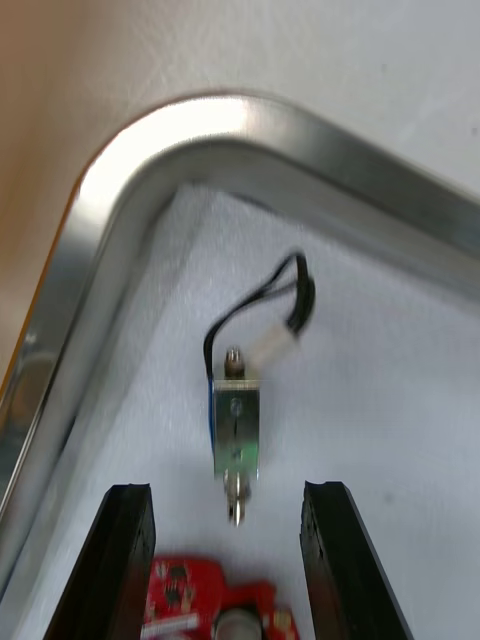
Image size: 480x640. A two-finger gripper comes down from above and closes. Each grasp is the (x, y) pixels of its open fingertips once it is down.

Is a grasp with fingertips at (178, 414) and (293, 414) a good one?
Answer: Yes

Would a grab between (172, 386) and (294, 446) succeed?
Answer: Yes

